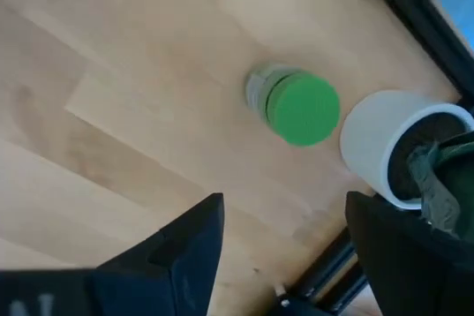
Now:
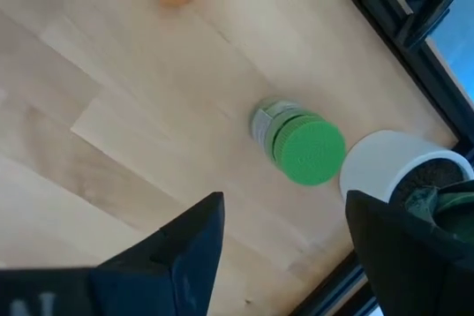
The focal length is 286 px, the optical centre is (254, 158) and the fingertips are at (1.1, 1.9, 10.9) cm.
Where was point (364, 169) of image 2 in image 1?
[364, 129]
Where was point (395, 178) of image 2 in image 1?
[394, 135]
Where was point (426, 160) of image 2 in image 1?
[426, 115]
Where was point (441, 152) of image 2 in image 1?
[441, 106]
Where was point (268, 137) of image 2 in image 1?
[261, 101]
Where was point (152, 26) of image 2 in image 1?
out of view
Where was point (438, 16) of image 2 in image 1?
out of view
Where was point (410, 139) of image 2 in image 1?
[411, 97]
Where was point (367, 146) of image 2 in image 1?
[367, 106]
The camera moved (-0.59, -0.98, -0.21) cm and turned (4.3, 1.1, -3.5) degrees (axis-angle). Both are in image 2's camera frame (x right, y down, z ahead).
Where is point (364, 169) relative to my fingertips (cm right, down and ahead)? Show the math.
Match in image 1: (364, 129)
Lens distortion: small, but the shift is too small to rely on once the turn is undone
Depth by eye ≈ 25.7 cm
Right of the camera = (x - centre x) × depth / focal length = (364 - 254) × 25.7 / 286 = 9.9 cm
Down from the camera = (y - centre y) × depth / focal length = (169 - 158) × 25.7 / 286 = 1.0 cm
From the fingertips = (right, down, depth) - fingertips = (9.9, 1.0, 25.7) - (1.1, 1.9, 10.9) = (8.8, -0.9, 14.8) cm
Would the fingertips close on that exact spot? no
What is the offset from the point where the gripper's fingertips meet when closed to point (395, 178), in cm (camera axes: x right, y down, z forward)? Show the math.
Match in image 1: (394, 135)
Lens distortion: small
Corrected for the turn = (394, 135) rotated by (-4.3, -1.1, 3.5) degrees = (387, 165)
Parallax in y = 165 - 178 = -13 px
Pixels from centre = 165 - 158 = 7 px
Depth = (focal length × move down - pixels from centre × move ahead) / parallax = (286 × (-0.98) - 7 × (-0.21)) / (-13) = (-280.28 - (-1.47)) / (-13) = -278.81 / (-13) = 21.4 cm
Right of the camera = (x - centre x) × depth / focal length = (395 - 254) × 21.4 / 286 = 10.6 cm
Down from the camera = (y - centre y) × depth / focal length = (178 - 158) × 21.4 / 286 = 1.5 cm
From the fingertips = (right, down, depth) - fingertips = (10.6, 1.5, 21.4) - (1.1, 1.9, 10.9) = (9.5, -0.4, 10.5) cm
Would the fingertips close on that exact spot? no
